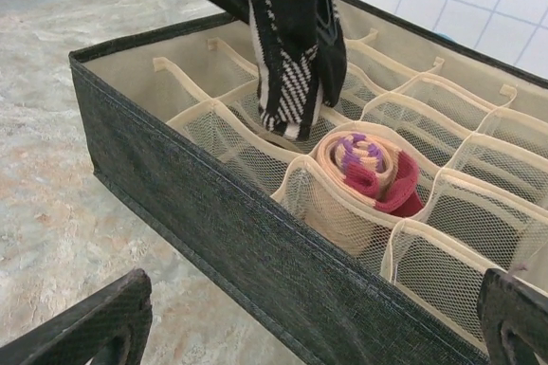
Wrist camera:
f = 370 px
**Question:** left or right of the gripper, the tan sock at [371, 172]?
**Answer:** right

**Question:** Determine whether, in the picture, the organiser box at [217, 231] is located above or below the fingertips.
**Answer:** above

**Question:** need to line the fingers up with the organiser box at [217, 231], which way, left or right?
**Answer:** left

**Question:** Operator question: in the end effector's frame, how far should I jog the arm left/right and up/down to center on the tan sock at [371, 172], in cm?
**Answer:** right 3.5 cm, down 3.3 cm

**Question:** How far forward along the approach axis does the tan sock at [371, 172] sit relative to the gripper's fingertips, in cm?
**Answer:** 12.5 cm

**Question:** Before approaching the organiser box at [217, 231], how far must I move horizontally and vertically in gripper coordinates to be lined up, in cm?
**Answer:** left 5.6 cm, down 6.3 cm

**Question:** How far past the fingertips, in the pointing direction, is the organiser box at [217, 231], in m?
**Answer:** 0.105 m

